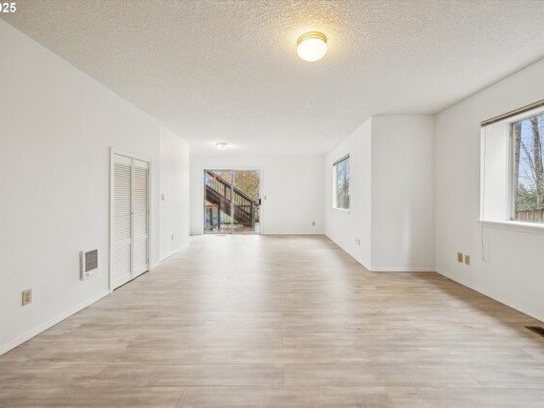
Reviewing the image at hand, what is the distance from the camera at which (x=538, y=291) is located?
2521 millimetres

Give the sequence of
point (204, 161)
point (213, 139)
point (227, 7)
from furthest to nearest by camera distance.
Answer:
point (204, 161) → point (213, 139) → point (227, 7)

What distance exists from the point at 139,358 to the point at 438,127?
4823 millimetres

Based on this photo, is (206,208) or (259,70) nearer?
(259,70)

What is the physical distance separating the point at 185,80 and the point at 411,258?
4.13m

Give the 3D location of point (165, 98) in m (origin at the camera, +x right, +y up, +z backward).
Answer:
(-1.43, 1.42, -3.61)

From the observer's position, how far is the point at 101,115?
3.19 meters

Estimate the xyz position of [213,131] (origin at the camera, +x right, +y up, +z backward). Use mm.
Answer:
(-1167, 1461, -5335)

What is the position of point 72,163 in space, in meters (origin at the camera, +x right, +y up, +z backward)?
(-2.03, 0.41, -2.73)

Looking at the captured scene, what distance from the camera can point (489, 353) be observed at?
1974 millimetres

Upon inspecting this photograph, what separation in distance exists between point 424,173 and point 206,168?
636cm

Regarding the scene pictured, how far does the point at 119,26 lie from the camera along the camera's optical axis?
209 cm

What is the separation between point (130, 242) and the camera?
386 cm

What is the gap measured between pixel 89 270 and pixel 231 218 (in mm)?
6067

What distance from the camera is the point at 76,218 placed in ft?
9.23

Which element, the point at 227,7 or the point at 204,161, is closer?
the point at 227,7

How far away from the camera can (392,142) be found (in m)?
4.20

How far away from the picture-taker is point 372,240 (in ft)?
13.9

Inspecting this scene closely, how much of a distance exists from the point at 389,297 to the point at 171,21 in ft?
11.4

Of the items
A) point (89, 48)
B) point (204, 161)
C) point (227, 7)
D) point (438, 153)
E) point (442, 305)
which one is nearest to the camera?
point (227, 7)

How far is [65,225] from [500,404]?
12.0 feet

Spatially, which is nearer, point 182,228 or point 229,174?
point 182,228

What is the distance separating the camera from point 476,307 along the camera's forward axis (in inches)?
111
